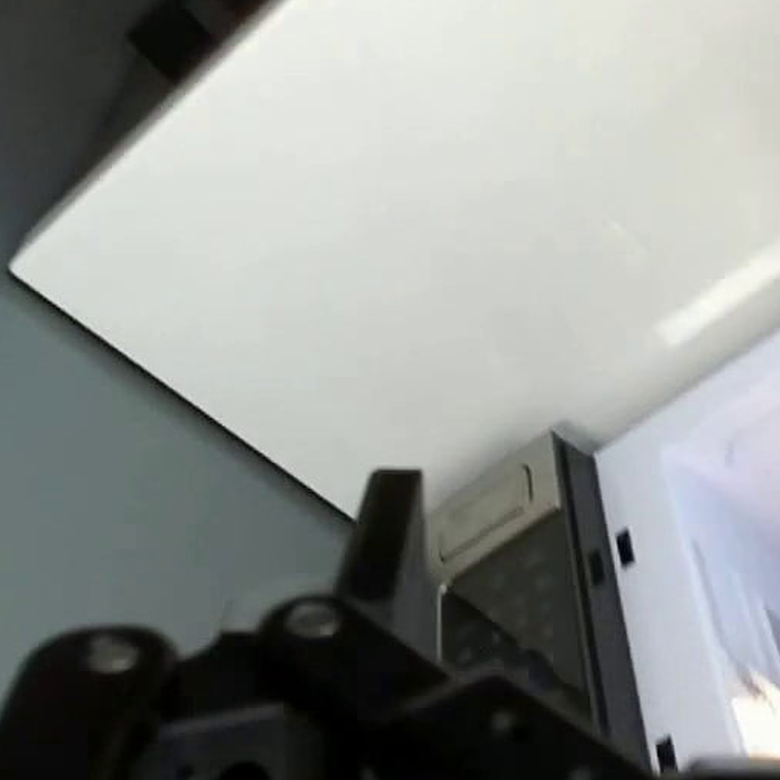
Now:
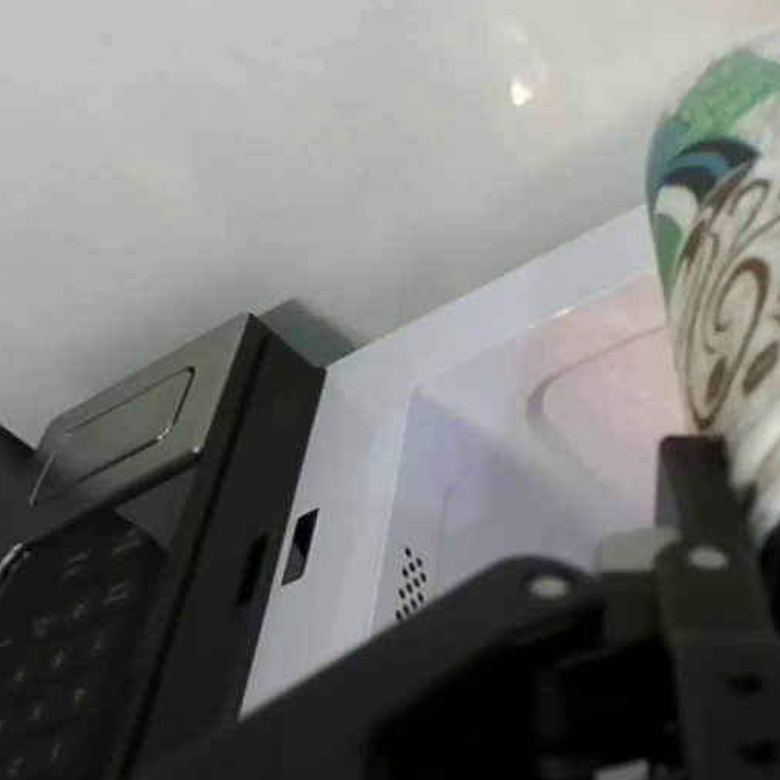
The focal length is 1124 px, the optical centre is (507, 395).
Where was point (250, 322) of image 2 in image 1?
[552, 435]
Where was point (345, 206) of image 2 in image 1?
[597, 360]
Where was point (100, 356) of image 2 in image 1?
[441, 473]
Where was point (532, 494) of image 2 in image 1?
[730, 511]
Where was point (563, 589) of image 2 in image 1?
on the gripper
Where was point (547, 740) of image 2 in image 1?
on the gripper
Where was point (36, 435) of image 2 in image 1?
hidden
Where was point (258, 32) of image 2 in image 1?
[554, 275]
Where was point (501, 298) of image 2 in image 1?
[702, 398]
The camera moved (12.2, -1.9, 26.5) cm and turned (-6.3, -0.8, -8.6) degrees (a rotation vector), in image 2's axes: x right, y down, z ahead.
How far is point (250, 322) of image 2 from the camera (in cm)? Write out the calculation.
Same point in image 1: (552, 435)
Lens distortion: small
Corrected for the turn = (552, 435) rotated by (6.3, 0.8, 8.6) degrees = (571, 319)
Parallax in x = 571 − 250 = 321 px
Pixels from centre = 571 − 507 = 64 px
Depth = (focal length × move right − pixels from centre × move ahead) / parallax = (1124 × 12.2 − 64 × 26.5) / 321 = (13712.8 − 1696) / 321 = 12016.8 / 321 = 37.4 cm
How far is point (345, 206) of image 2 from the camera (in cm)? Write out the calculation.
Same point in image 1: (597, 360)
Lens distortion: small
Corrected for the turn = (597, 360) rotated by (6.3, 0.8, 8.6) degrees = (627, 251)
Parallax in x = 627 − 345 = 282 px
Pixels from centre = 627 − 507 = 120 px
Depth = (focal length × move right − pixels from centre × move ahead) / parallax = (1124 × 12.2 − 120 × 26.5) / 282 = (13712.8 − 3180) / 282 = 10532.8 / 282 = 37.4 cm
